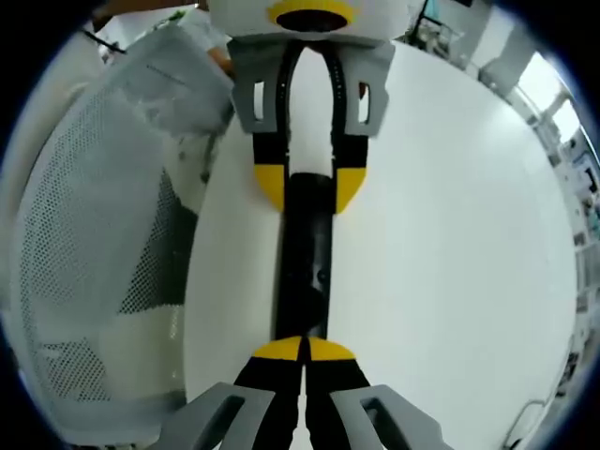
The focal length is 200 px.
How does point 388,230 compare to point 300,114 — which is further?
point 300,114

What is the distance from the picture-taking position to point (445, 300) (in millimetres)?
144

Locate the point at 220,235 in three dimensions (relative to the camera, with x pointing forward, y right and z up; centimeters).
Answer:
(16.0, -6.8, 0.3)

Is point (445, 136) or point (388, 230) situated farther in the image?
point (445, 136)

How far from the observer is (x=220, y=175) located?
176mm

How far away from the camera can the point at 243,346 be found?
0.137 metres

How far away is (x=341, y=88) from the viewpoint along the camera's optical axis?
0.302 feet

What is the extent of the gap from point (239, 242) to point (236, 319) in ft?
0.205

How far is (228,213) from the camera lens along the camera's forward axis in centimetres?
16.5

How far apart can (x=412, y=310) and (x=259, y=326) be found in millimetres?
128

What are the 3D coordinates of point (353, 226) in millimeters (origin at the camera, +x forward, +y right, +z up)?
(162, 45, 11)

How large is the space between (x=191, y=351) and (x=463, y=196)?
0.325 m

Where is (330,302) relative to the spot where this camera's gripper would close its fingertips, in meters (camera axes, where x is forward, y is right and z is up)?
(0.019, 0.012, 0.007)

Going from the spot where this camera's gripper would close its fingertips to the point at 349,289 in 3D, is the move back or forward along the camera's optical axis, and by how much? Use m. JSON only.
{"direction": "forward", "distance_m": 0.022}

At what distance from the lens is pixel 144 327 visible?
0.763m

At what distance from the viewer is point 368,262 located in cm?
15.5

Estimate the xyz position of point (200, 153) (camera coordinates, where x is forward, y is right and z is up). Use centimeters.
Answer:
(103.0, -61.8, 53.2)

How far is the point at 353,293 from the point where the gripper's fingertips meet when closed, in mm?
39

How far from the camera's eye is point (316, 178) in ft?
0.526

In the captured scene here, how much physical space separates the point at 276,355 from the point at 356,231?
0.118 m

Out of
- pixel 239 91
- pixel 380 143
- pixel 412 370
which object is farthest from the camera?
pixel 380 143

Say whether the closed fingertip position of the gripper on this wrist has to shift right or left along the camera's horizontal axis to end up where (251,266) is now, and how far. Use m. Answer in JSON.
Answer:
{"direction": "left", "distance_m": 0.050}

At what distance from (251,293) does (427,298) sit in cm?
15.1

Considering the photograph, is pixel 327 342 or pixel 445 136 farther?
pixel 445 136

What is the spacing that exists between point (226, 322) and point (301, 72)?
342 millimetres

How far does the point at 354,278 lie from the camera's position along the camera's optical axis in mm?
151

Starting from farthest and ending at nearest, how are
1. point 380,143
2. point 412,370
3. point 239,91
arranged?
point 380,143, point 412,370, point 239,91
